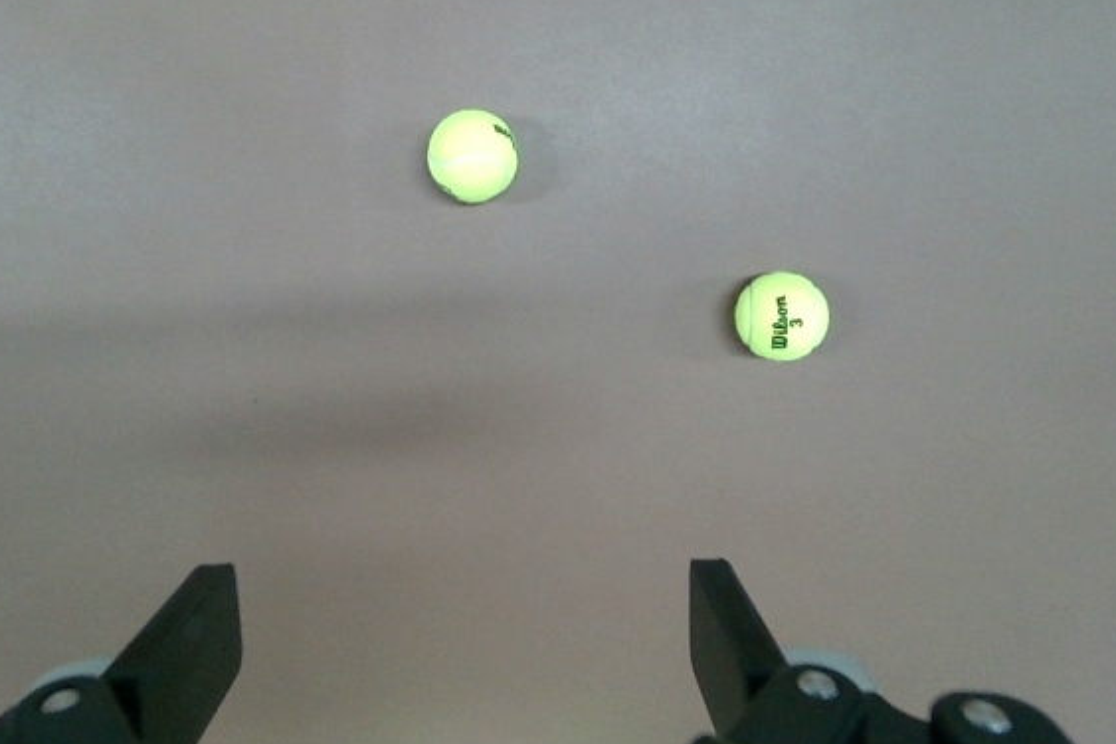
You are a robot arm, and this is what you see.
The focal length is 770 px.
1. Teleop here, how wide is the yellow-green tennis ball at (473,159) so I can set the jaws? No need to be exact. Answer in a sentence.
Measured across, the yellow-green tennis ball at (473,159) comes to 0.06 m.
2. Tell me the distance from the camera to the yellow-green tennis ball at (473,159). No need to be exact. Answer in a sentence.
From the viewpoint of this photo, the yellow-green tennis ball at (473,159) is 0.55 m away.
